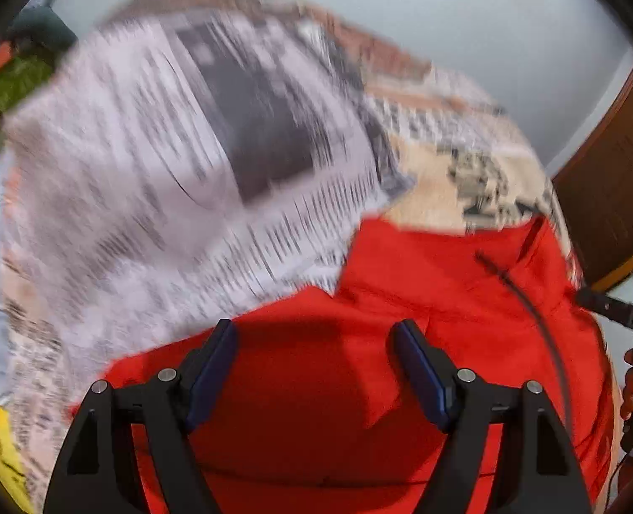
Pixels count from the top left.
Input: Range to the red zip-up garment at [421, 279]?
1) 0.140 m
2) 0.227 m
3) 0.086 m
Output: 1)
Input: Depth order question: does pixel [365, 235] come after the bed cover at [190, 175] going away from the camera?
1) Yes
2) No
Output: 1)
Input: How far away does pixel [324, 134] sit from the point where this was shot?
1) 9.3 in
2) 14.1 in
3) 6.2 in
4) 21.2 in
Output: 3)
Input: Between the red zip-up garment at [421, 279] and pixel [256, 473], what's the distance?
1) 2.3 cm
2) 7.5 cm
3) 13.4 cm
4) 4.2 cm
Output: 3)
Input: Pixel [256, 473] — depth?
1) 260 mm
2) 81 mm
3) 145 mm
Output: 2)
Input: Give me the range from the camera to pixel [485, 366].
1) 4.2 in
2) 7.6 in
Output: 1)
